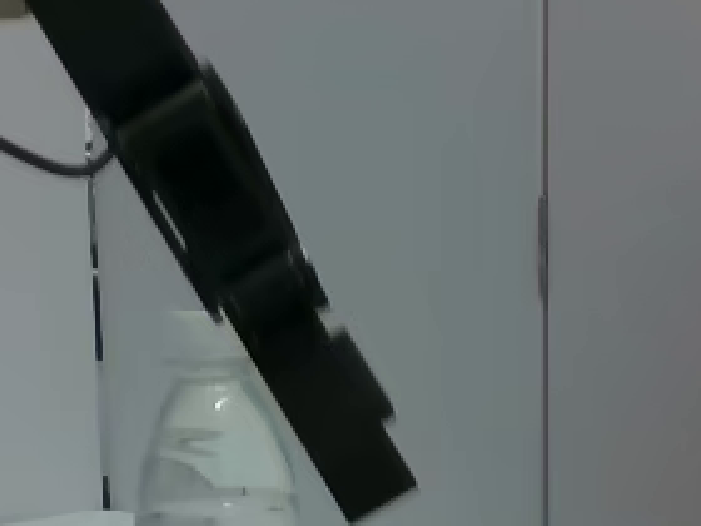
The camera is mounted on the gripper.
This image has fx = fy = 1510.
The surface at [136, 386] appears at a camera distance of 100.1 cm.
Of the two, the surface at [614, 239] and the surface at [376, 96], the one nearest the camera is the surface at [614, 239].
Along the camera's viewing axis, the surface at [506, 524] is 75.1 cm out.
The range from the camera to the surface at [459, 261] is 76.4 cm.
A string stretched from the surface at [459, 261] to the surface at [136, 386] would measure 31.9 cm.
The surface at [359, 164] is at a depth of 81.7 cm.
